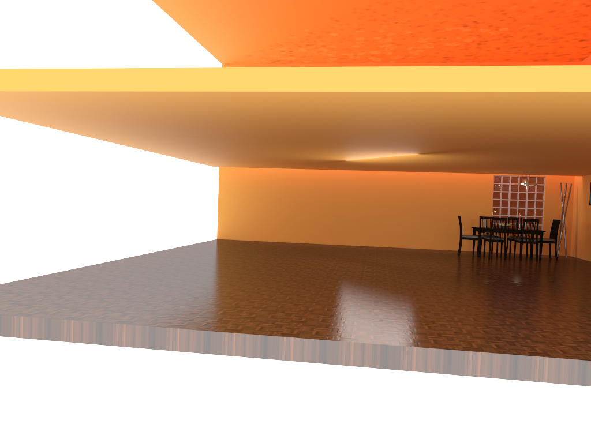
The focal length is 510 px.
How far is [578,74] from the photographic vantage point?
10.7 feet

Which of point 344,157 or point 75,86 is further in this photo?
point 344,157

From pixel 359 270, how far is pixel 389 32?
482cm

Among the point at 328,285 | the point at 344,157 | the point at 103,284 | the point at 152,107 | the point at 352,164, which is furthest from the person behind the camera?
the point at 352,164

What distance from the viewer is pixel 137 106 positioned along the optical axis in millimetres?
4335

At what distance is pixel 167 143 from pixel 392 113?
3.90m

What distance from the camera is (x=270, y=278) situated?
634cm

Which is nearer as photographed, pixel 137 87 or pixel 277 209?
pixel 137 87

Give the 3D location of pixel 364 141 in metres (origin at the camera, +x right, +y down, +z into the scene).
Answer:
(0.83, -0.96, 6.17)

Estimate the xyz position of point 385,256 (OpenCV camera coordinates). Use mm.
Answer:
(1687, 656, 9620)

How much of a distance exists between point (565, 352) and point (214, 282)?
367 centimetres

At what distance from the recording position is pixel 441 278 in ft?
22.6

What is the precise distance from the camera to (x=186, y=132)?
19.4 ft

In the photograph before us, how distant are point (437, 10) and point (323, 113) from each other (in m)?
5.26

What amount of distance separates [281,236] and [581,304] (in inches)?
299

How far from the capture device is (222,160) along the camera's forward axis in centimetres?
994

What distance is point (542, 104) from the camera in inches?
144

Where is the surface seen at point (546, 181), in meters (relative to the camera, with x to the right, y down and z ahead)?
(5.48, -0.86, 11.18)

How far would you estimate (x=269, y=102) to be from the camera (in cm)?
398

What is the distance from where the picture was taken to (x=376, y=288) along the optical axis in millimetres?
5882

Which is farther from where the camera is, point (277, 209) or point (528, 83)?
point (277, 209)

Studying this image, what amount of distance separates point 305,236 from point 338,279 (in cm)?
562

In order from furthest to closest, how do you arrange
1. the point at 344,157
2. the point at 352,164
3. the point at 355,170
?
1. the point at 355,170
2. the point at 352,164
3. the point at 344,157
